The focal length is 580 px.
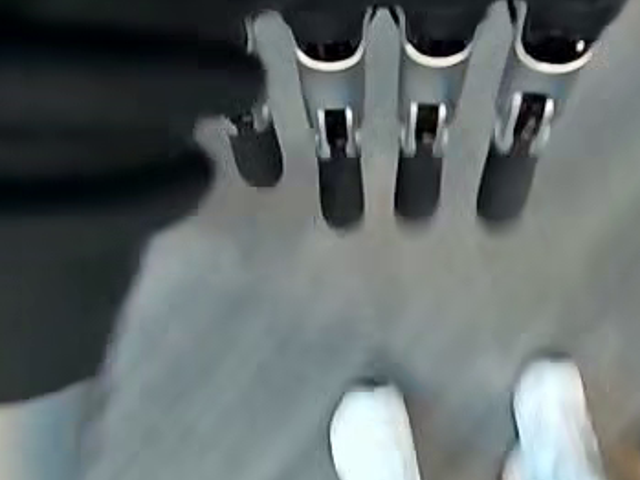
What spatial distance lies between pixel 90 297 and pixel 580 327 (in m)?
0.829

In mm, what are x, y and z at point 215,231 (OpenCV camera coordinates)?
(-127, -9, 717)

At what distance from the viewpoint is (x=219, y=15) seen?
0.220ft

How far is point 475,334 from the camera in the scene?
0.790 meters

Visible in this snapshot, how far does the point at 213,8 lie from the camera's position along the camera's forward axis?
0.218 ft

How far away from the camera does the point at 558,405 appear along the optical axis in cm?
72.5

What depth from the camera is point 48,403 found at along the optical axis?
0.122 meters

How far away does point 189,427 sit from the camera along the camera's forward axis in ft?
2.460

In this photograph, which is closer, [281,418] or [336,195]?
[336,195]

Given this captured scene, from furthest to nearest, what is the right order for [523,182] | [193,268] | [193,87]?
[193,268], [523,182], [193,87]

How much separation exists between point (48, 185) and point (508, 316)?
0.776 m

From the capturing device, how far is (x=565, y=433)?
697 millimetres

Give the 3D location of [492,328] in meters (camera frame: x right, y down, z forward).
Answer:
(0.242, 0.125, 0.792)

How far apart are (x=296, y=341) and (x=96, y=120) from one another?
697 millimetres

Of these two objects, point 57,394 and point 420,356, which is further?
point 420,356

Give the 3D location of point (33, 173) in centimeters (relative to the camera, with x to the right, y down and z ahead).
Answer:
(-4.1, -1.0, 8.7)

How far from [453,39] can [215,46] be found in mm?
72

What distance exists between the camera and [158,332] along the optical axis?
2.380 feet

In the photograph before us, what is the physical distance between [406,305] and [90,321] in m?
0.676

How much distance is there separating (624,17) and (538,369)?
1.579 ft

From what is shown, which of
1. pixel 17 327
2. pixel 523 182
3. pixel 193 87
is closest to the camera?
pixel 193 87

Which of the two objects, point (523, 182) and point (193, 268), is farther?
point (193, 268)

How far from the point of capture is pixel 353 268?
749 mm
